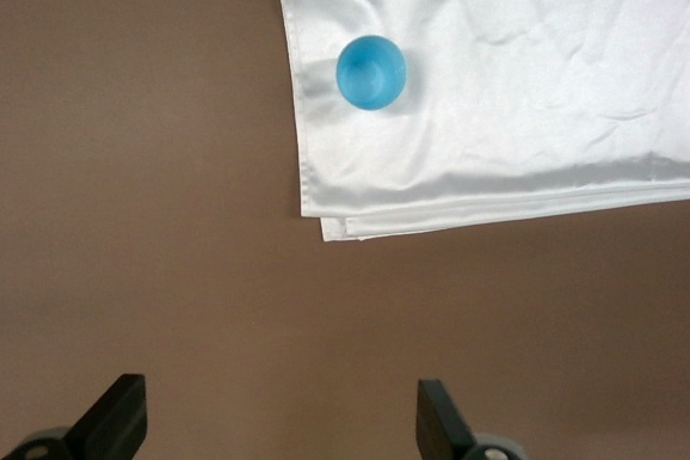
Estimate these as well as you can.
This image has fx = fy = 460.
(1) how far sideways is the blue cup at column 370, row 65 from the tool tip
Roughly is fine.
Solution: 7 centimeters to the right
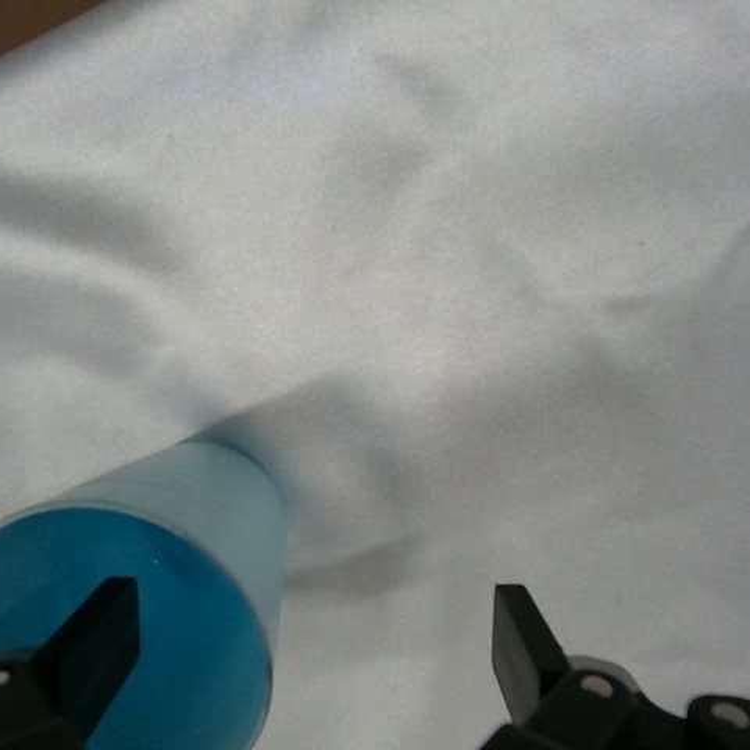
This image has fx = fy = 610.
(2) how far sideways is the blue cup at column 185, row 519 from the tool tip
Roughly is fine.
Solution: 3 centimeters to the left
